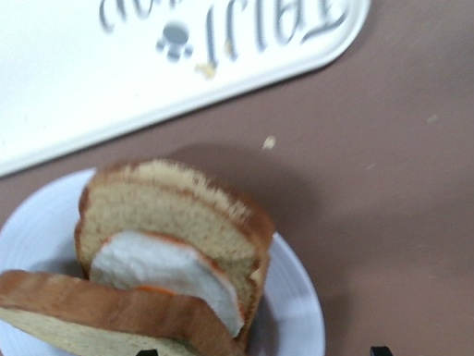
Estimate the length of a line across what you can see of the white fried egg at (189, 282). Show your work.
Real size ≈ 7.6 cm
Edges: (101, 248), (238, 301)
Apparent size = √((238 − 101)² + (301 − 248)²) = 147 px
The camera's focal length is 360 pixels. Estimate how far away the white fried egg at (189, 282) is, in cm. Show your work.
Distance = focal length × real size / apparent size = 360 × 7.6 / 147 = 18.6 cm
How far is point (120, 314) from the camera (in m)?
0.150
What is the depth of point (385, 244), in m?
0.231
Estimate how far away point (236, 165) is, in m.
0.222
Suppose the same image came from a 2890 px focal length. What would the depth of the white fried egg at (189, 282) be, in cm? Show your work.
Distance = focal length × real size / apparent size = 2890 × 7.6 / 147 = 149.4 cm
